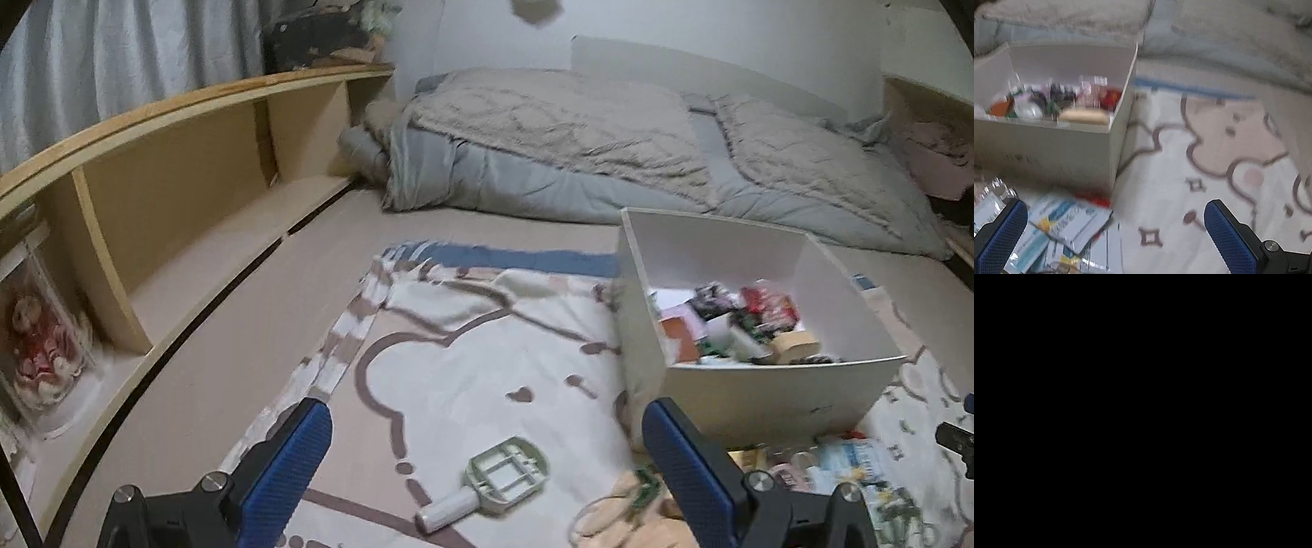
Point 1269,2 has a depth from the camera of 85 centimeters.
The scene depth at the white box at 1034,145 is 21 centimeters.
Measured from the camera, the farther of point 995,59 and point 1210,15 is point 1210,15.
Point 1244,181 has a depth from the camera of 30 centimeters.
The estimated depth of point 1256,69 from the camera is 69 centimeters.
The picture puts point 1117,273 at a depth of 18 centimeters.
